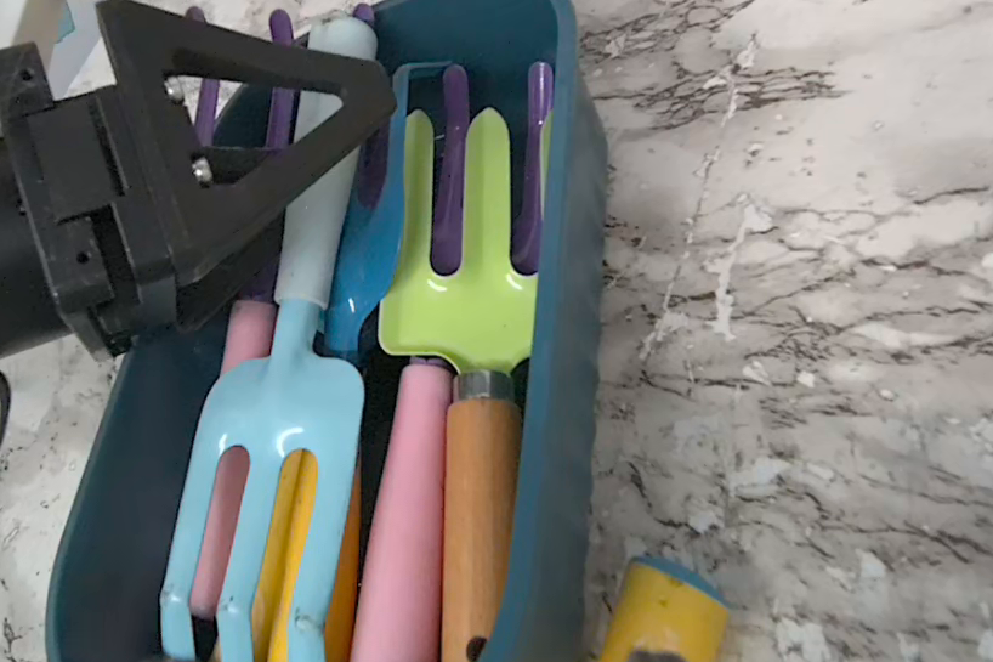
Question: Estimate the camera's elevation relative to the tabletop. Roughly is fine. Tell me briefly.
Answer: It's 0.23 metres up.

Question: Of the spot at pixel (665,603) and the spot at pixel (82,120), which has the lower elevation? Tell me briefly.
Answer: The spot at pixel (665,603) is lower.

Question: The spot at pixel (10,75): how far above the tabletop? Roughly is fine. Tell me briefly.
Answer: Its height is 0.17 metres.

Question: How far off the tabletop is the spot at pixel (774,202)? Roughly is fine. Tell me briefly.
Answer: It's 0.00 metres up.

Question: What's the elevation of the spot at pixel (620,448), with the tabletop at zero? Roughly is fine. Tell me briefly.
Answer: Its height is 0.00 metres.

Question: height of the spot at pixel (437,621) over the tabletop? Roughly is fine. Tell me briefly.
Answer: It's 0.02 metres up.

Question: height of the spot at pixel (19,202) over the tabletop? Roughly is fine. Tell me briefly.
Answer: It's 0.15 metres up.

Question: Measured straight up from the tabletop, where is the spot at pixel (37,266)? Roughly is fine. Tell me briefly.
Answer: It's 0.14 metres up.

